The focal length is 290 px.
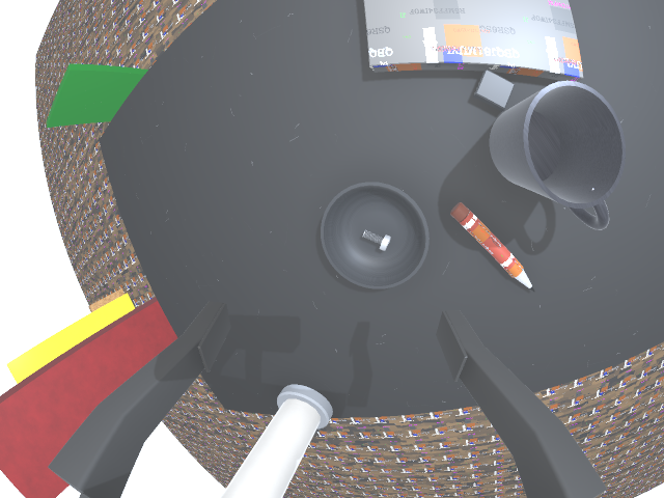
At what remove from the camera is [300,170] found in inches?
11.39

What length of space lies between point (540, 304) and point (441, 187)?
0.165 meters

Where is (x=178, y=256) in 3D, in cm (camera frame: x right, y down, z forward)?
(-23.9, 1.2, 40.3)

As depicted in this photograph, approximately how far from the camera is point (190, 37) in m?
0.278

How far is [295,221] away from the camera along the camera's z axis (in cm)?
31.0

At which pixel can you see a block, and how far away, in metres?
[494,90], 0.188 metres

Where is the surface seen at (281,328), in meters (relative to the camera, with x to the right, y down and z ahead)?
(-0.068, 0.107, 0.370)

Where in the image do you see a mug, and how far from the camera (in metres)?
(562, 148), 0.184 metres

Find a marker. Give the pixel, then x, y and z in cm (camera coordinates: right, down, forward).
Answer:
(490, 243), at (14.3, -0.5, 23.1)

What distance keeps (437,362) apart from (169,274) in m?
0.428

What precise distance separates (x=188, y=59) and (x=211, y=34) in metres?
0.048

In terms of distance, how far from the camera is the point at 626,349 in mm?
206

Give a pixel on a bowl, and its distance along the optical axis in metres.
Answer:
(380, 220), 0.273 metres

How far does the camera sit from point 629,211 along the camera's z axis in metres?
0.175

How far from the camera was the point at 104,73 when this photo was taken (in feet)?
3.019

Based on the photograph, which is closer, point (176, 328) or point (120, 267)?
point (176, 328)

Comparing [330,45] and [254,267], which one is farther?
[254,267]

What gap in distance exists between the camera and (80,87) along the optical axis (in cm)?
88.5

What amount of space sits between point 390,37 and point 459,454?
223.2 cm

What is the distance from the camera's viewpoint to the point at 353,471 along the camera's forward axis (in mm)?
1931

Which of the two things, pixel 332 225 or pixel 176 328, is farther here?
pixel 176 328
